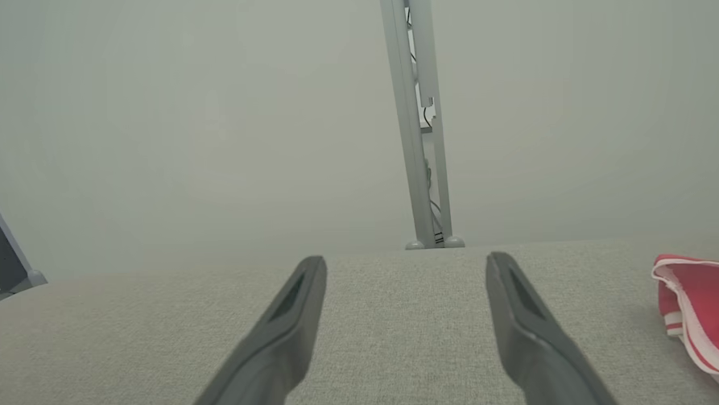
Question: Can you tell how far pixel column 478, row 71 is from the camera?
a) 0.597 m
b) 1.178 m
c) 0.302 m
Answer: a

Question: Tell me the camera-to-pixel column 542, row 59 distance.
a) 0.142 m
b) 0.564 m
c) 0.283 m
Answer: b

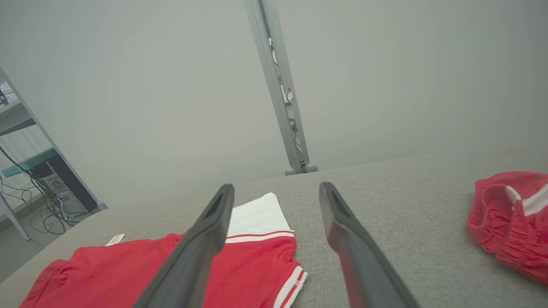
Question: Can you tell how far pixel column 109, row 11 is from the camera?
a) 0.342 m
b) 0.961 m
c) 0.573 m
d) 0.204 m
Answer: c

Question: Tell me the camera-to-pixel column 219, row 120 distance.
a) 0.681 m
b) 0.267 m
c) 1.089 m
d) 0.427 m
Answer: a

